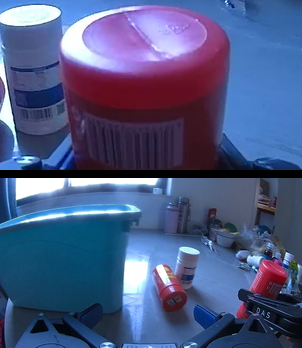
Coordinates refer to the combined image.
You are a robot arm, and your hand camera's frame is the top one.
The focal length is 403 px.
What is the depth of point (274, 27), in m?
0.53
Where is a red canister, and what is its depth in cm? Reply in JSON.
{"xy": [146, 117], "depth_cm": 8.6}
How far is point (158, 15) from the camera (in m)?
0.11
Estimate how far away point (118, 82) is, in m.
0.09
